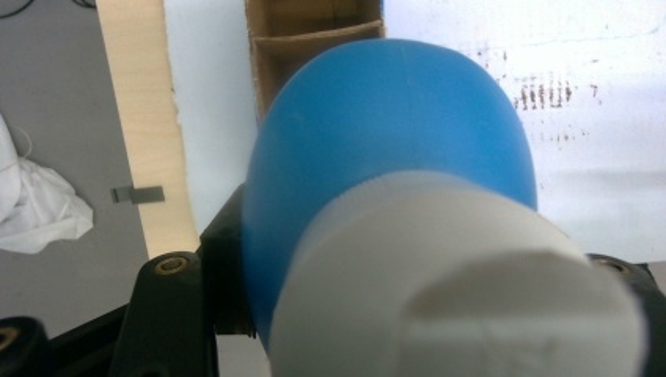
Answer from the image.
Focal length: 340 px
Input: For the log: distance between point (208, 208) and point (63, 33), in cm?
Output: About 101 cm.
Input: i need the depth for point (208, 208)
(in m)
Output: About 0.44 m.
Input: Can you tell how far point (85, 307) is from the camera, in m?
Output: About 1.20 m.
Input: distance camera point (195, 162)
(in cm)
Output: About 44 cm.
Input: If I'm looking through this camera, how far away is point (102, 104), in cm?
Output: About 106 cm.
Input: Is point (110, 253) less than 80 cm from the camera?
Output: Nope.
